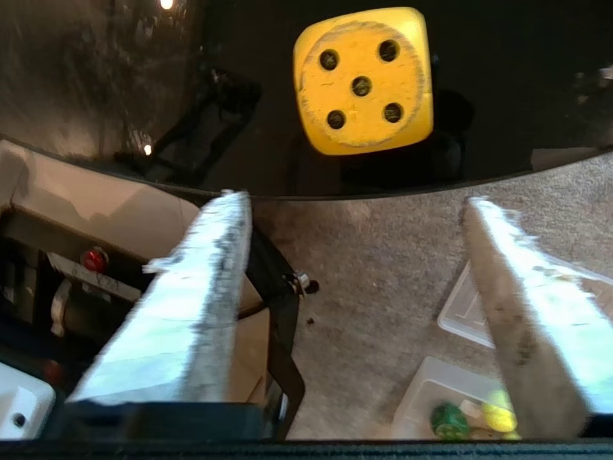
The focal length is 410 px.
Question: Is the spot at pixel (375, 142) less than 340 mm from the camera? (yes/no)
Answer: Yes

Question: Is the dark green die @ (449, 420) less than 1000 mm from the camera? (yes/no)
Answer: Yes

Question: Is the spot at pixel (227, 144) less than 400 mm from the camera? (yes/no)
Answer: Yes

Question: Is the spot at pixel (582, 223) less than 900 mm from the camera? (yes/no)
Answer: Yes

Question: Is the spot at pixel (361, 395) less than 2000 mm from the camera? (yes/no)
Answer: Yes

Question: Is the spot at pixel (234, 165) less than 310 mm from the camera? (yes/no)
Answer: Yes

